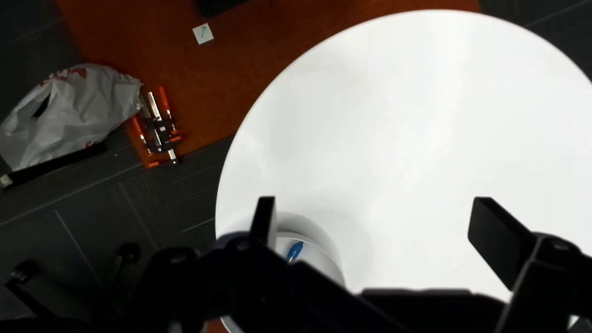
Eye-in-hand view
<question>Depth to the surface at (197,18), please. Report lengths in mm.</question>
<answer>1136 mm</answer>
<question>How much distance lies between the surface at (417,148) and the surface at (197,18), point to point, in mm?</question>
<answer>911 mm</answer>
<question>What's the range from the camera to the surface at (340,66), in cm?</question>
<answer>47.1 cm</answer>
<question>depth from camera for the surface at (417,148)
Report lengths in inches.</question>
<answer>19.3 in</answer>
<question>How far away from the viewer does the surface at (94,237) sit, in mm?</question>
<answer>1266 mm</answer>
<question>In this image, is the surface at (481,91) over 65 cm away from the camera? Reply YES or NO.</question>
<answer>NO</answer>
